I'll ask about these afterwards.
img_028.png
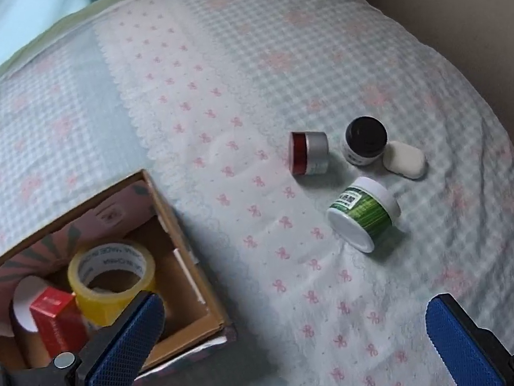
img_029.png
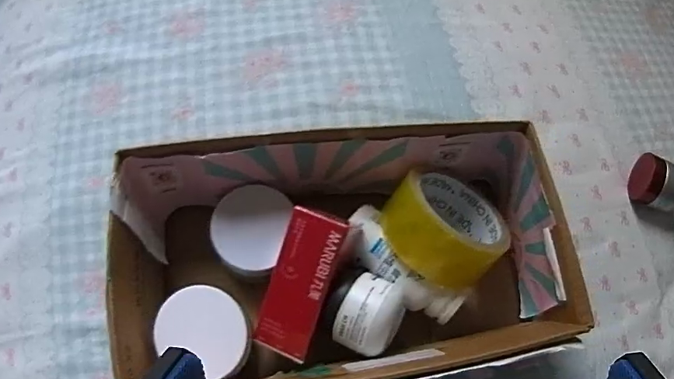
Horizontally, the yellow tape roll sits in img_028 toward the left.
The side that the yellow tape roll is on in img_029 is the right.
